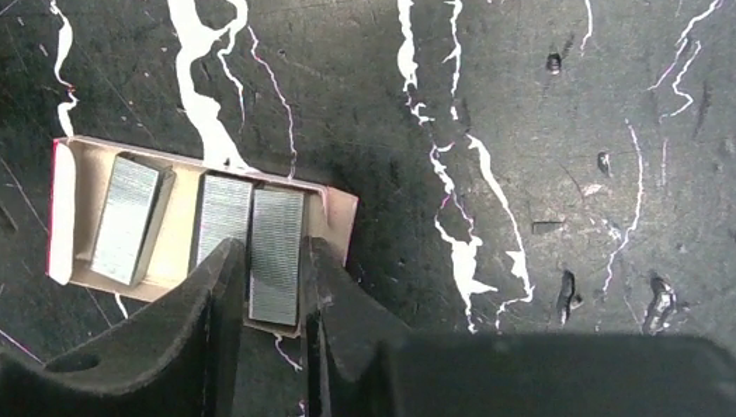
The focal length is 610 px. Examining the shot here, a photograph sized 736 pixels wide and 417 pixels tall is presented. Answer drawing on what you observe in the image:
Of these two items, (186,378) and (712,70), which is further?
(712,70)

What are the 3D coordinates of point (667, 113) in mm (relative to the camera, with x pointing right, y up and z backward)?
(66, 21, -141)

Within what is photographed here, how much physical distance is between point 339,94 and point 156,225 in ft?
0.188

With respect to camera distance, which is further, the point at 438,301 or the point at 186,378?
the point at 438,301

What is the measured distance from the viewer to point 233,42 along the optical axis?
0.471 ft

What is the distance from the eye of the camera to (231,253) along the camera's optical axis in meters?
0.136

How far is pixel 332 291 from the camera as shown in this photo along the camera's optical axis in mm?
106

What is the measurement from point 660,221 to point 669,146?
18 mm

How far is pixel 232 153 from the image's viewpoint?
0.499 feet

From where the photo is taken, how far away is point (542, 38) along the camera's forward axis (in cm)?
13.8

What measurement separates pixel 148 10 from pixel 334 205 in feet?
0.218

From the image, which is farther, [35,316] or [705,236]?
[35,316]

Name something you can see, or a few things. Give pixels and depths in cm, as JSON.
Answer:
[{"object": "staple tray", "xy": [73, 212], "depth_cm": 15.0}]

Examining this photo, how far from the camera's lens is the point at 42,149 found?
0.512 ft

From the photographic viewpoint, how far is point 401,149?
0.148 metres

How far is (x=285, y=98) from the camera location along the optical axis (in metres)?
0.147

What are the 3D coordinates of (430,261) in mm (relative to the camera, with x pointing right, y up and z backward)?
(15, -13, -156)

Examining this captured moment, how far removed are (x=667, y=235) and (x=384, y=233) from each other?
2.59 inches
